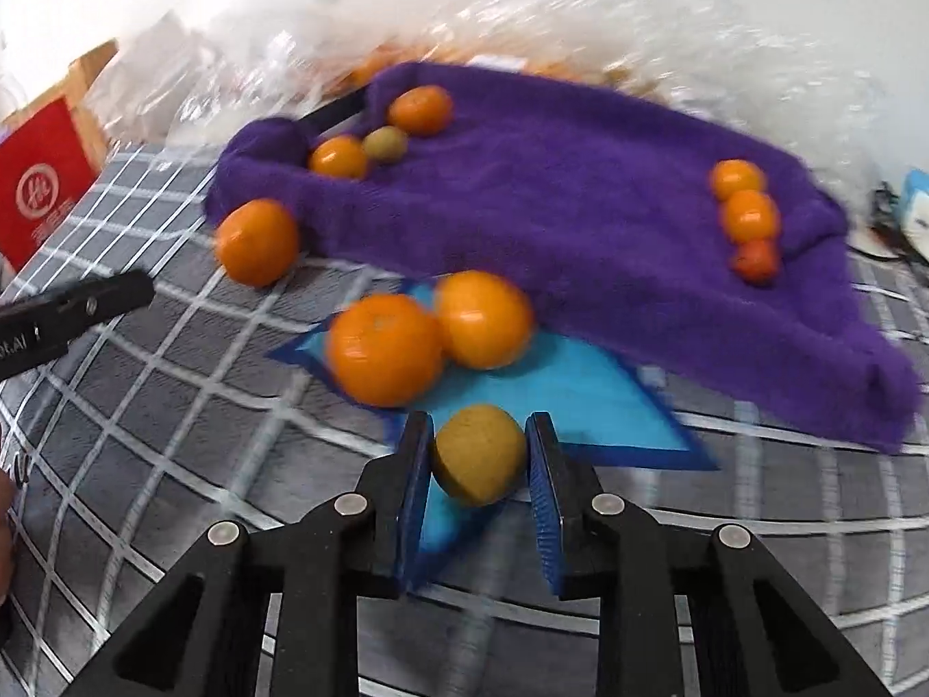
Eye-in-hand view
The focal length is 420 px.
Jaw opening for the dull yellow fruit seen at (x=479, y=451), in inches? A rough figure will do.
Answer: 1 inch
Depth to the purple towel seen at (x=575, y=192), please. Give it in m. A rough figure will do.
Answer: 0.23 meters
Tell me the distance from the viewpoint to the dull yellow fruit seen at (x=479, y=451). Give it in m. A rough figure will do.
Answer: 0.10 meters
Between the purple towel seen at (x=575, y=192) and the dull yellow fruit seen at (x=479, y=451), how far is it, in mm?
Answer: 170 millimeters
